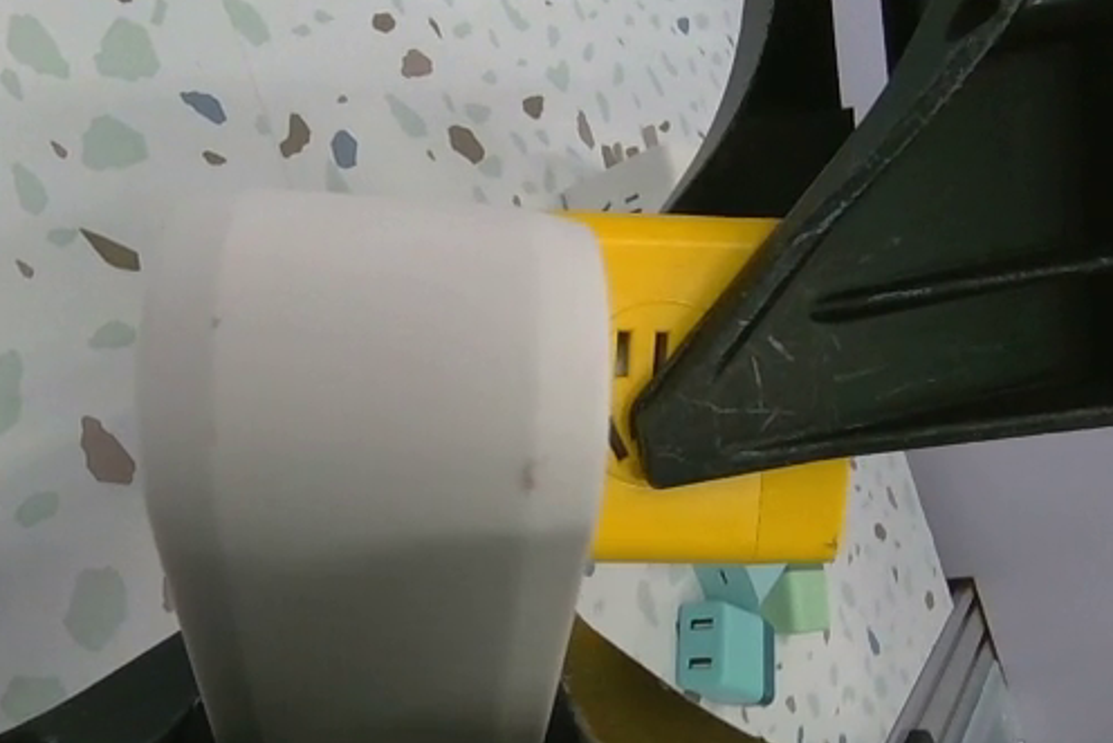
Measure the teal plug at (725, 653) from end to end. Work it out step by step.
True size ≈ 4.4 cm
Edges: (725, 602), (725, 701)
Size in pixels = 701 - 602 = 99 px
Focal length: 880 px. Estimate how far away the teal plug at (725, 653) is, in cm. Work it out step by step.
Distance = focal length * true size / size in pixels = 880 * 4.4 / 99 = 39.1 cm
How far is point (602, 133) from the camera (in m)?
0.455
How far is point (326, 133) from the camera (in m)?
0.316
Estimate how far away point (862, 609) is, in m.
0.565
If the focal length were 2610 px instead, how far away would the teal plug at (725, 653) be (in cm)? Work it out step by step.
Distance = focal length * true size / size in pixels = 2610 * 4.4 / 99 = 116.0 cm
